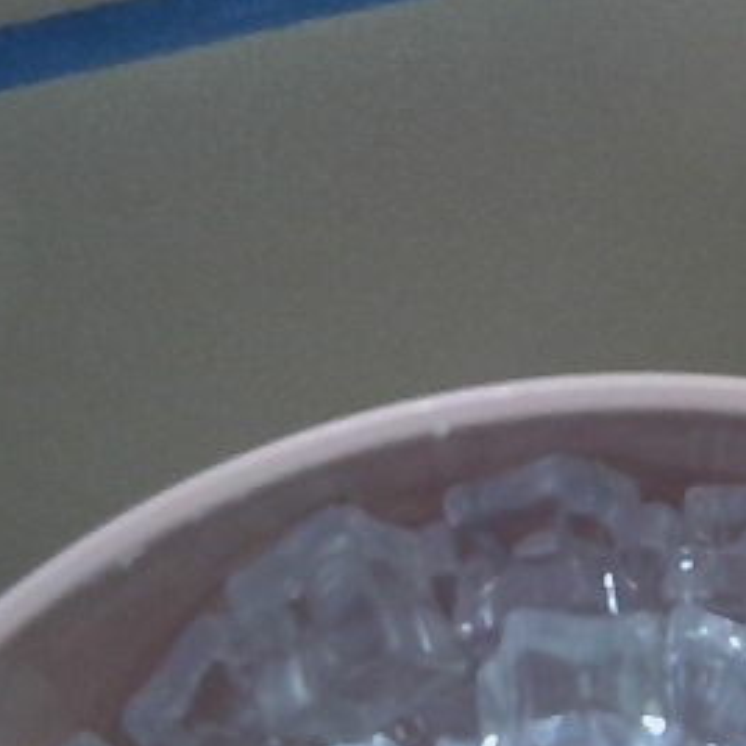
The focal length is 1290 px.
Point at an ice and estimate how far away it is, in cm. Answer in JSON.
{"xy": [572, 697], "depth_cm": 16.6}
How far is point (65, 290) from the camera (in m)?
0.215
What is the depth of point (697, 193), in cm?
21.9
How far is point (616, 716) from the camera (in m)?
0.167
